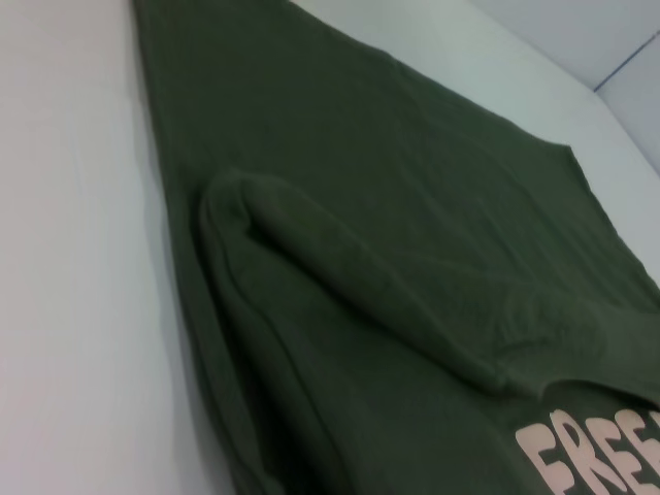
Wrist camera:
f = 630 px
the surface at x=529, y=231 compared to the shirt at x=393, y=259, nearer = shirt at x=393, y=259
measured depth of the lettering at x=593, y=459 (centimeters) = 32.5
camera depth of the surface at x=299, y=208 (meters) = 0.304
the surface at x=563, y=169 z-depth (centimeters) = 64.4
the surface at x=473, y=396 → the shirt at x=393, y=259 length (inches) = 3.3
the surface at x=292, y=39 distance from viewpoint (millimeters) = 447
